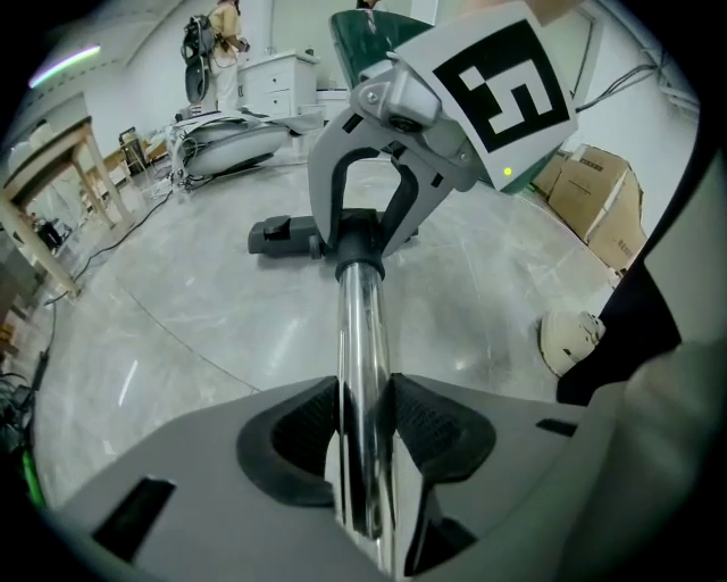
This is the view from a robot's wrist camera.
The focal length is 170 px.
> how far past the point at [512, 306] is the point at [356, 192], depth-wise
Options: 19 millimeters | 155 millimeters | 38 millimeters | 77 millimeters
155 millimeters
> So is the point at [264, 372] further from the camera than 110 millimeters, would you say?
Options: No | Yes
Yes
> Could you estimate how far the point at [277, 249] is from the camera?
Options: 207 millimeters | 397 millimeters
207 millimeters
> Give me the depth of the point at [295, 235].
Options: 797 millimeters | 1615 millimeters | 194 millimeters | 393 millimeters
194 millimeters
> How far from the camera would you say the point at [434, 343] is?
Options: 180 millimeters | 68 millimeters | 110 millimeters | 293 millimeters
180 millimeters
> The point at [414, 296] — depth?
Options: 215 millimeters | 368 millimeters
215 millimeters
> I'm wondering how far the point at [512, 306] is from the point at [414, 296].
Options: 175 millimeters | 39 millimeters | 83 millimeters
175 millimeters
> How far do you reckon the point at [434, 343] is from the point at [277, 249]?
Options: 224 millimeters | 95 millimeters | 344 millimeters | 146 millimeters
224 millimeters
